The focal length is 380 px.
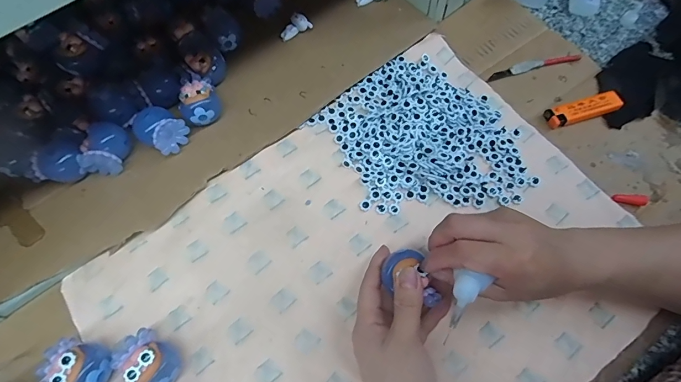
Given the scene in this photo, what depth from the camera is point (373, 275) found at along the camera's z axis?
313 mm

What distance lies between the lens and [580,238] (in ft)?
0.973

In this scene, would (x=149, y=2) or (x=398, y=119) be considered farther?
(x=149, y=2)

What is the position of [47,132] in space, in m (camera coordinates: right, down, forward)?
(-0.286, -0.057, 0.368)

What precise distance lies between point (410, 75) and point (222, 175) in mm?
242

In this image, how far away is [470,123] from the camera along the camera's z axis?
404mm

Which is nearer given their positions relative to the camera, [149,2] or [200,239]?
[200,239]

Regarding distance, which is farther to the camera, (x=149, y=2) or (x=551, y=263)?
(x=149, y=2)

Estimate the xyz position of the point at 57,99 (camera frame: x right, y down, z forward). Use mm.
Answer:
(-295, -95, 392)

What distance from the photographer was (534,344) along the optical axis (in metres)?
0.323

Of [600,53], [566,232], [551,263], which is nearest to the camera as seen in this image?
[551,263]

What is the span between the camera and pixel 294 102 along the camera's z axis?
0.420 m

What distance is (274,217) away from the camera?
381 mm

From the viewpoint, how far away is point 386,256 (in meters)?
0.324

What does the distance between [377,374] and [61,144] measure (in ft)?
1.179

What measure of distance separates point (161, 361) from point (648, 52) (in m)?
0.616

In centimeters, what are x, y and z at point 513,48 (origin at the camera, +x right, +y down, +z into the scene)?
(21.1, -17.4, 45.7)

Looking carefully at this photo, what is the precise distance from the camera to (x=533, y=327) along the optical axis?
0.327m

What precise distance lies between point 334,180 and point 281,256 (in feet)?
0.316

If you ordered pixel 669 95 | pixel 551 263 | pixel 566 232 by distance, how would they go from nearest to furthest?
1. pixel 551 263
2. pixel 566 232
3. pixel 669 95

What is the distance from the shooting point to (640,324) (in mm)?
331

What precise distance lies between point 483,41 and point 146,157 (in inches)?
16.22

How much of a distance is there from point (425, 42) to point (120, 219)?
388 mm
